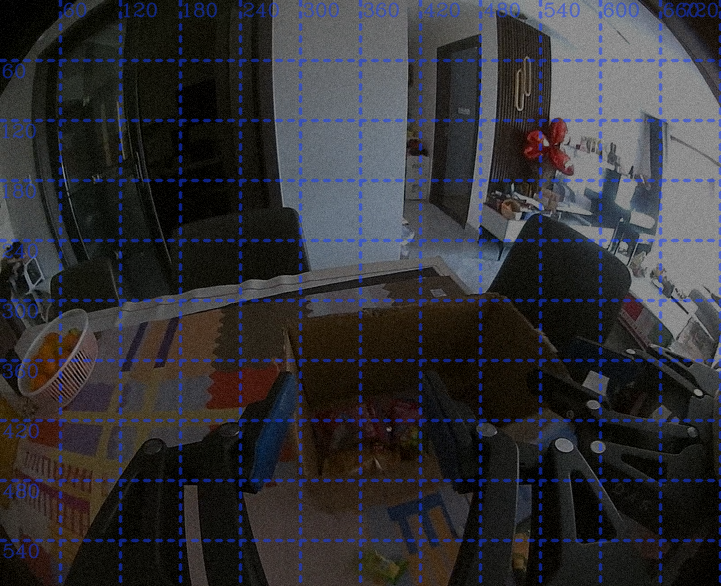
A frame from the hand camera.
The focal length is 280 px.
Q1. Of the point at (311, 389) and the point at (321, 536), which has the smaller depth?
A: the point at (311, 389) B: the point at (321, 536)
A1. B

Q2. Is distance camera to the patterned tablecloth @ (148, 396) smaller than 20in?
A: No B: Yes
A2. B

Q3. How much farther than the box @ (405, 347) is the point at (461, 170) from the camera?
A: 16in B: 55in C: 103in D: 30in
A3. C

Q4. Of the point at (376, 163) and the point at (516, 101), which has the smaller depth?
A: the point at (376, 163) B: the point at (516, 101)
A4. A

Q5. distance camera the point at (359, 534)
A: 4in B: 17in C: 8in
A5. C

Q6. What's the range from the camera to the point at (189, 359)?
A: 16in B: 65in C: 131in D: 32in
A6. A

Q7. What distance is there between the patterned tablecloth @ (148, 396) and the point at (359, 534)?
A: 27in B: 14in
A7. B

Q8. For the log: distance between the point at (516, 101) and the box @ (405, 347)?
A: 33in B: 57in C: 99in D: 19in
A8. C

